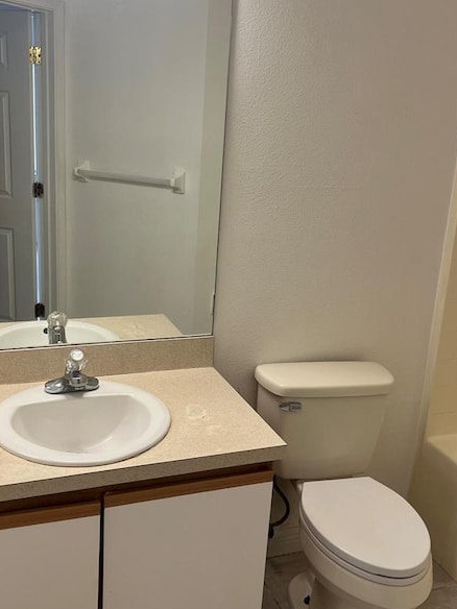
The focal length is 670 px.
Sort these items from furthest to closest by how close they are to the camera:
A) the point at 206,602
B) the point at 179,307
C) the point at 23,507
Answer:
the point at 179,307, the point at 206,602, the point at 23,507

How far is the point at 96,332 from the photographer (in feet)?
6.08

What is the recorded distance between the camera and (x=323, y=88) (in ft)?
6.22

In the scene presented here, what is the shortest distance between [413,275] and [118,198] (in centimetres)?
101

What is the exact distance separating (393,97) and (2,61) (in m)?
1.11

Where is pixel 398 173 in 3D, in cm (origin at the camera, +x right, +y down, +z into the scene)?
(52, -40, 206)

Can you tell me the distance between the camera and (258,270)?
199cm

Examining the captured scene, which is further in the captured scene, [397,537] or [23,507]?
[397,537]

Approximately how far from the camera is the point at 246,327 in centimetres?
204

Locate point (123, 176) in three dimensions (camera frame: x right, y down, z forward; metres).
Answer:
(-0.28, -0.34, 1.79)

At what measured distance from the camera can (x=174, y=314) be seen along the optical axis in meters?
1.94

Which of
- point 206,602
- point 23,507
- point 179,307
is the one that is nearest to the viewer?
point 23,507

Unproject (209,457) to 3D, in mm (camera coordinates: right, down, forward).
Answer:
(-43, 341, 1496)

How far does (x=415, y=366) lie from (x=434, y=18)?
1113 millimetres

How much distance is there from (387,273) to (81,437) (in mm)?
1087

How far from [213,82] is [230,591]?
1.32m

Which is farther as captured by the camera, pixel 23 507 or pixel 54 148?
pixel 54 148

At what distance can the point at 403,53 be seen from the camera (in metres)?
1.95

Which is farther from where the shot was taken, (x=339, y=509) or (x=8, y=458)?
(x=339, y=509)

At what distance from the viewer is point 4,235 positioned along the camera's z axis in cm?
169

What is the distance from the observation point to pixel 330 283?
209 centimetres

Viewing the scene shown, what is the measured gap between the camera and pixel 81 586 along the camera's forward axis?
58.7 inches

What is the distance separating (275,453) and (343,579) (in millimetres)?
418
